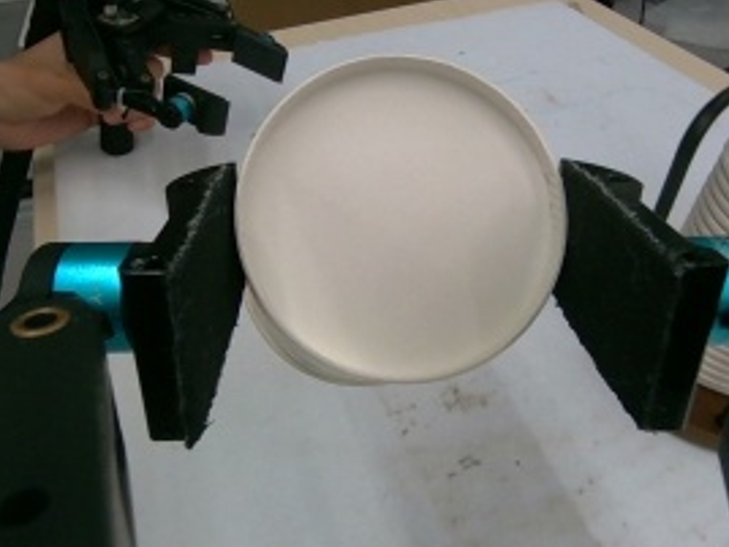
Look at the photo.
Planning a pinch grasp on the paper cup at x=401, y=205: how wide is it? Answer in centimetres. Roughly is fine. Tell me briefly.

Close to 5 centimetres.

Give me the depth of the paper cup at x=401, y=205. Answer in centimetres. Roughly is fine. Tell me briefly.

10 centimetres.

